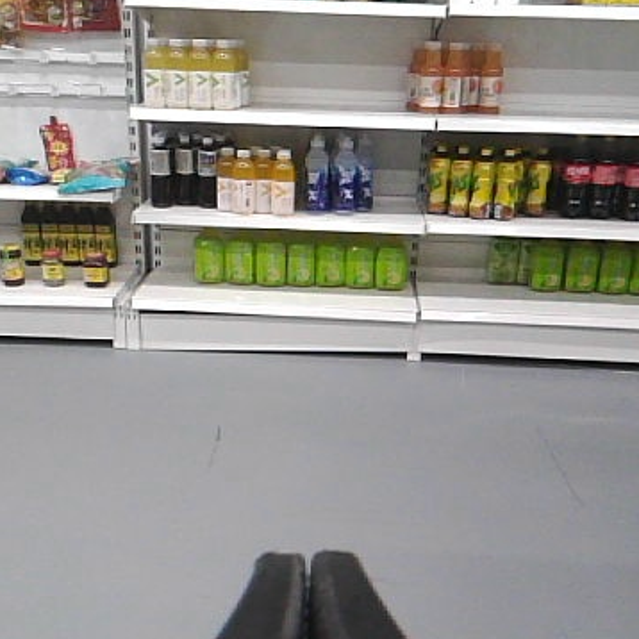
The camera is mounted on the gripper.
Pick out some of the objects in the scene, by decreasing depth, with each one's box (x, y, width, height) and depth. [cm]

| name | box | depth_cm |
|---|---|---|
| teal snack bag | [344, 243, 31, 46] | 290.1 |
| teal snack bag | [564, 241, 36, 52] | 289.1 |
| teal snack bag | [596, 243, 38, 52] | 288.5 |
| teal snack bag | [316, 243, 28, 44] | 288.4 |
| teal snack bag | [195, 232, 30, 52] | 288.4 |
| teal snack bag | [286, 241, 30, 46] | 288.3 |
| teal snack bag | [225, 237, 30, 49] | 288.0 |
| teal snack bag | [375, 245, 34, 46] | 287.9 |
| teal snack bag | [255, 241, 32, 46] | 287.7 |
| small glass jar | [82, 252, 29, 35] | 286.4 |
| small glass jar | [41, 250, 25, 37] | 286.3 |
| small glass jar | [0, 243, 25, 44] | 283.4 |
| white store shelf | [132, 198, 295, 38] | 276.0 |
| white store shelf | [129, 105, 308, 27] | 262.1 |

